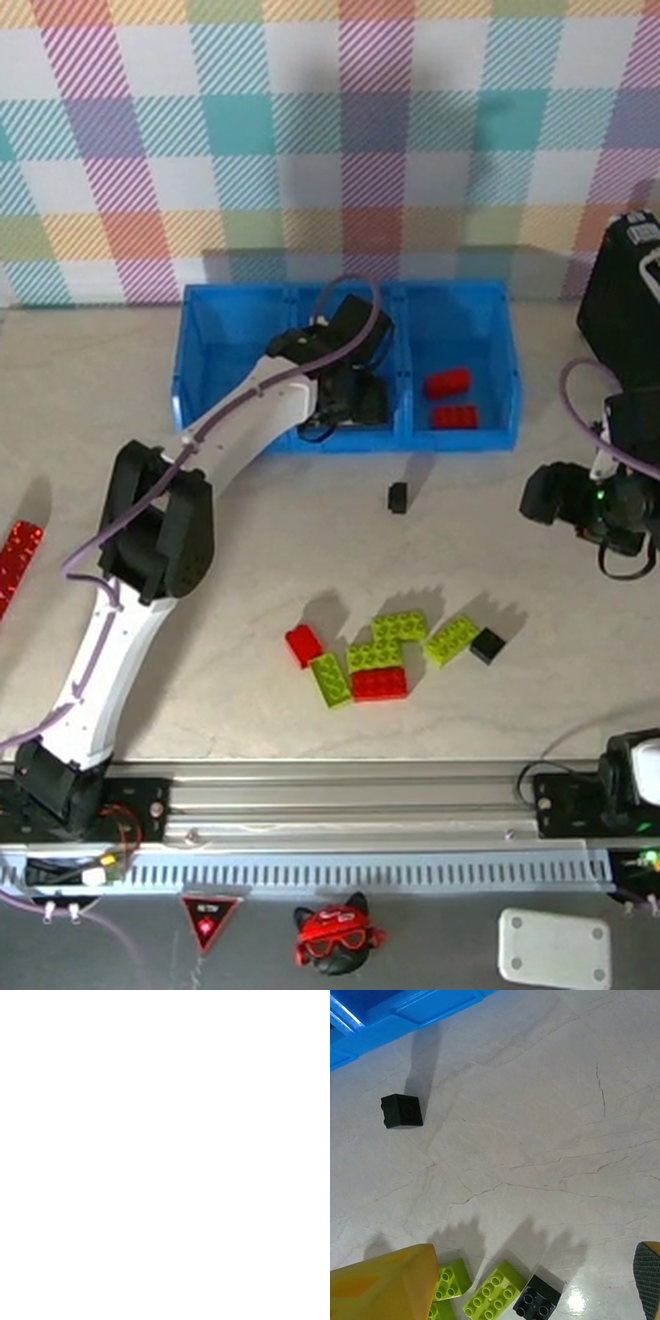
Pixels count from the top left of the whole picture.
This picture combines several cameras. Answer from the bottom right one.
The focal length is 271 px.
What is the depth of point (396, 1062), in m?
0.30
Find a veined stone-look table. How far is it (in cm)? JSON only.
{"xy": [590, 1128], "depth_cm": 23.3}
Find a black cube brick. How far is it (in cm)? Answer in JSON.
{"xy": [401, 1112], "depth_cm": 26.5}
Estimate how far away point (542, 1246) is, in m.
0.26
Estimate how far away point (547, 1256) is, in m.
0.26
